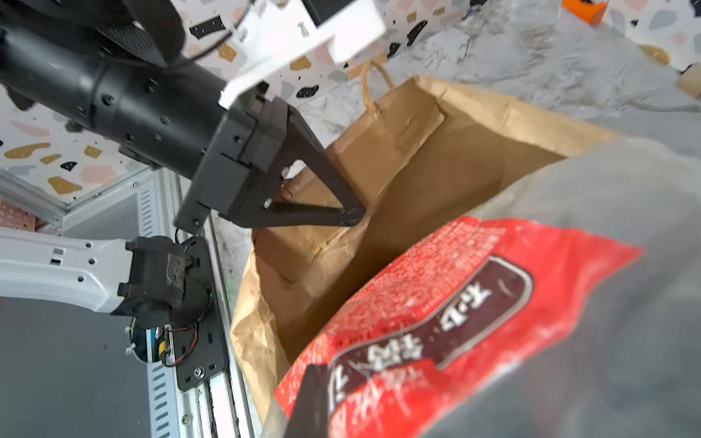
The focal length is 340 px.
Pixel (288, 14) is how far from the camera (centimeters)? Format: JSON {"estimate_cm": 16}
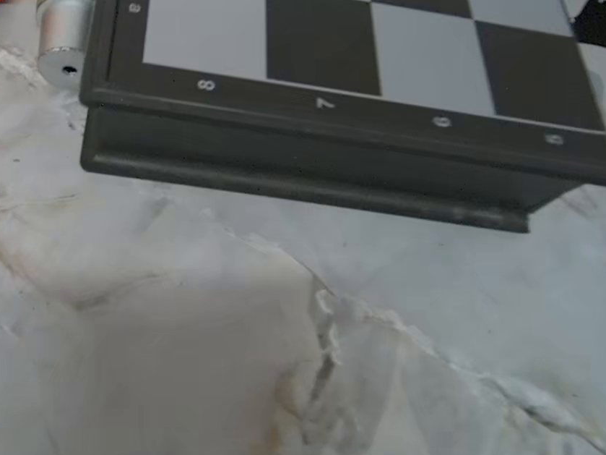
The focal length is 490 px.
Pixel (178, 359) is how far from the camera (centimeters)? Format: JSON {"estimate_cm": 16}
